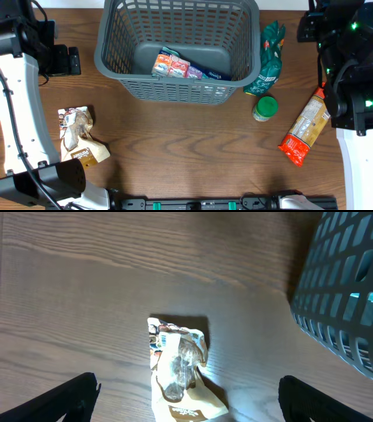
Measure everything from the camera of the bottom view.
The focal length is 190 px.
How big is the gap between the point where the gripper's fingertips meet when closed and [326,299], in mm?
192

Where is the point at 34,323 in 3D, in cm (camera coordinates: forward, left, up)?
(41.0, 33.7, -1.4)

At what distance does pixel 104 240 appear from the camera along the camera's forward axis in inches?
14.52

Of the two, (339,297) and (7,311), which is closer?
(339,297)

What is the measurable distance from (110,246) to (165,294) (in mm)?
141

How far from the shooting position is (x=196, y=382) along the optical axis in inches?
14.22

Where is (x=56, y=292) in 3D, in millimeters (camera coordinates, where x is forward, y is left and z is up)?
(394, 276, 52)

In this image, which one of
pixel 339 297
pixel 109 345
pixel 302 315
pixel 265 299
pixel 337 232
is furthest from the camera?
pixel 109 345

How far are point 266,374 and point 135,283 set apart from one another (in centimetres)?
31.1

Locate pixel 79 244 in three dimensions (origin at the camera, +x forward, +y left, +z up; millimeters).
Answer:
(375, 217, 146)

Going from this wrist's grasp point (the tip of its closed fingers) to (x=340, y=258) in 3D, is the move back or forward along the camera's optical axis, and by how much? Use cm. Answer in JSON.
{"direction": "forward", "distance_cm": 9.9}

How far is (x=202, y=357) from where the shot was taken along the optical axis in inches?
13.26

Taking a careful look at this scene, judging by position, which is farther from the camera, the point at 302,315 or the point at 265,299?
the point at 265,299

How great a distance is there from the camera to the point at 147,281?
37.0cm

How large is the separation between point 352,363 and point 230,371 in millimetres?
225

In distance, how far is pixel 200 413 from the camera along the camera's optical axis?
346mm

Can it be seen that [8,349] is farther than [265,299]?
Yes

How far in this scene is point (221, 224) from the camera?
0.34 metres

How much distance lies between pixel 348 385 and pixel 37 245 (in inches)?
26.47

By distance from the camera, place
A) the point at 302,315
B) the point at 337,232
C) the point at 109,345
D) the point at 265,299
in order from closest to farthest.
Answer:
the point at 337,232 < the point at 302,315 < the point at 265,299 < the point at 109,345

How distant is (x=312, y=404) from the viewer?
70 mm

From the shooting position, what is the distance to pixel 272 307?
34.9 centimetres

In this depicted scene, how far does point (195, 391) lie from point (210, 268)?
0.23 meters

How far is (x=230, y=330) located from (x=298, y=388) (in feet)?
0.94

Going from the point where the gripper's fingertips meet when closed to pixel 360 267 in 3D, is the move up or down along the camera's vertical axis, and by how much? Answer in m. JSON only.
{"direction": "up", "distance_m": 0.076}

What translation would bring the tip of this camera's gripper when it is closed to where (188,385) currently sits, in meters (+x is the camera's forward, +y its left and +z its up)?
(0.247, -0.002, -0.089)

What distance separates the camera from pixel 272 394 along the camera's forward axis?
37.0 cm
